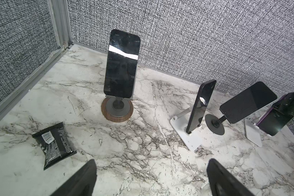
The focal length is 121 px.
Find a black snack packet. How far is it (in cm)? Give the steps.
Pixel: (53, 145)
Opposite edges: (45, 128), (60, 161)
Span in pixels = sqrt((60 - 45)^2 + (161 - 128)^2) = 36 px
Physical span ≈ 7.3 cm
Depth = focal length * physical span / span in pixels = 121 * 7.3 / 36 = 24.5 cm
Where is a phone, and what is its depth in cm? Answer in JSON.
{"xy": [121, 64], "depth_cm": 29.5}
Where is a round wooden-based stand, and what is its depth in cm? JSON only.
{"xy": [117, 109], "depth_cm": 35.2}
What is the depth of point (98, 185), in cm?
24.5
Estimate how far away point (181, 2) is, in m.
0.428
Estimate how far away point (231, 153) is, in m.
0.409
